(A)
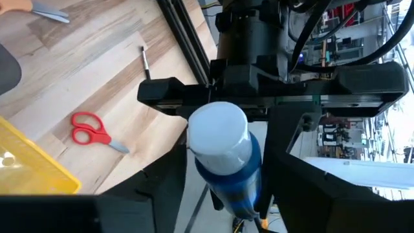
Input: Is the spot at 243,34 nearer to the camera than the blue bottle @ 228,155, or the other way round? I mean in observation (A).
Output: the blue bottle @ 228,155
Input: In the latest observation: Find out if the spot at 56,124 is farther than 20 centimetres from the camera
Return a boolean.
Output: true
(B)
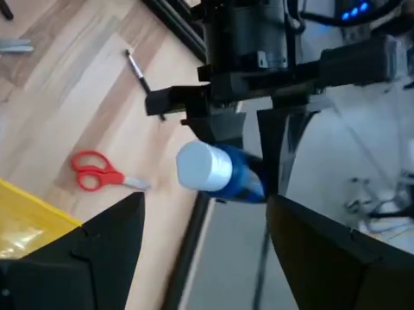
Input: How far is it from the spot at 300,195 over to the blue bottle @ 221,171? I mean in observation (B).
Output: 261.8 centimetres
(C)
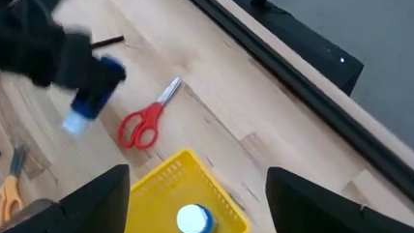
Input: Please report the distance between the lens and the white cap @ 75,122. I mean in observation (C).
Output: 34.2 centimetres
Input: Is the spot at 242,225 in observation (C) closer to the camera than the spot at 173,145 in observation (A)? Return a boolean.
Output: true
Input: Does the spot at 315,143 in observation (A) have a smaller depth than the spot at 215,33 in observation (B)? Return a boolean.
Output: false
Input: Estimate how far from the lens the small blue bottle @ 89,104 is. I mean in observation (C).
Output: 34.2 centimetres
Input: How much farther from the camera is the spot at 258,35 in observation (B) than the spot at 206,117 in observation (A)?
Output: 8.9 centimetres
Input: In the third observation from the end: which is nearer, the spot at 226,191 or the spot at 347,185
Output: the spot at 347,185
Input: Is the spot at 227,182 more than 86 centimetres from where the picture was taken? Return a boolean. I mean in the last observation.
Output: false
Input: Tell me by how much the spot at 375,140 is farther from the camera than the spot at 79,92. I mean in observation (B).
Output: 408.4 centimetres
